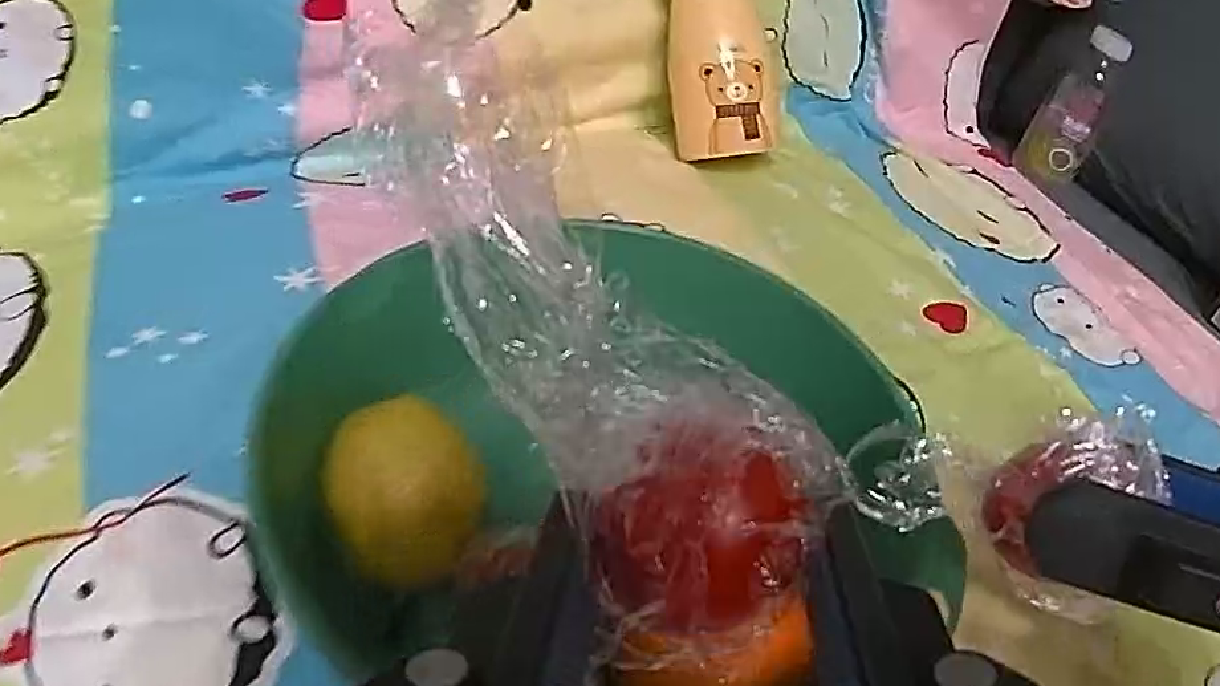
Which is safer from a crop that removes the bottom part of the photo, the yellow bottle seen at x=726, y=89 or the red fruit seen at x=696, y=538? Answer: the yellow bottle
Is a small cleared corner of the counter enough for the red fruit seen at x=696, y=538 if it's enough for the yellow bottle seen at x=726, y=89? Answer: yes
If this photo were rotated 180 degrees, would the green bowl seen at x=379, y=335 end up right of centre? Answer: yes
